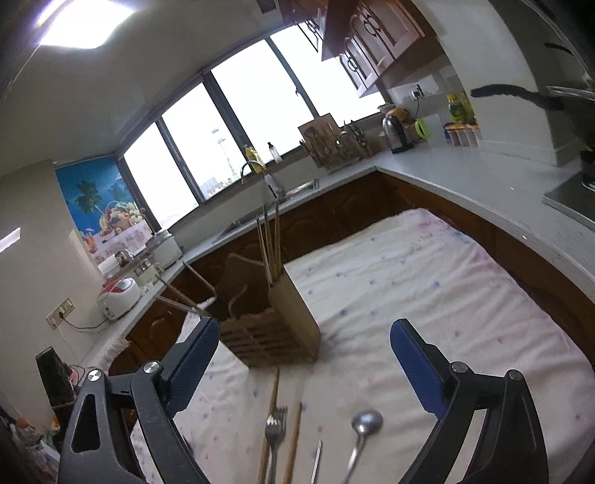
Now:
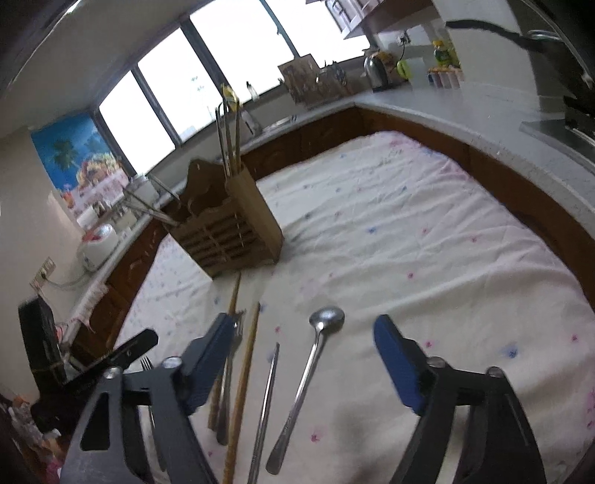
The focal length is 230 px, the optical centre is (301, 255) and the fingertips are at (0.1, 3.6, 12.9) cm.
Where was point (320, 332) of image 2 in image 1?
[361, 434]
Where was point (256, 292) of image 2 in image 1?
[297, 390]
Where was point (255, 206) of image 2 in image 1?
[296, 313]
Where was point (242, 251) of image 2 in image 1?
[281, 351]
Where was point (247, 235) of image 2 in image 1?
[288, 339]
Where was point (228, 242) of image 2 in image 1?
[268, 343]
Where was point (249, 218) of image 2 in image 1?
[291, 326]
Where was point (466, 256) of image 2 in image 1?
[492, 358]
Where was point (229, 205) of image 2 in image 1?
[271, 314]
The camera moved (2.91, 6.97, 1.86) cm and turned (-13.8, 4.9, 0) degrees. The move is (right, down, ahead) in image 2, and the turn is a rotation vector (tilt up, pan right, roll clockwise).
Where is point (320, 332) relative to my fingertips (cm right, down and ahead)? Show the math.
Same point in image 1: (361, 434)
Lens distortion: too large to triangulate
Depth by eye ≈ 21.9 cm
Right of the camera ≈ 1.9 cm
Down from the camera ≈ 7.7 cm
From the fingertips = (right, down, depth) - fingertips = (1.9, 7.7, 21.9) - (0.1, 3.6, 12.9) = (1.8, 4.1, 9.0) cm
Between the fingers? no
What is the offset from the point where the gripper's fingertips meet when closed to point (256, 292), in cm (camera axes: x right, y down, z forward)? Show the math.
Same point in image 1: (297, 390)
Lens distortion: too large to triangulate
Depth by eye ≈ 30.8 cm
Right of the camera ≈ -6.2 cm
Down from the camera ≈ 5.0 cm
From the fingertips = (right, down, depth) - fingertips = (-6.2, 5.0, 30.8) - (0.1, 3.6, 12.9) = (-6.3, 1.4, 17.9) cm
Between the fingers? no
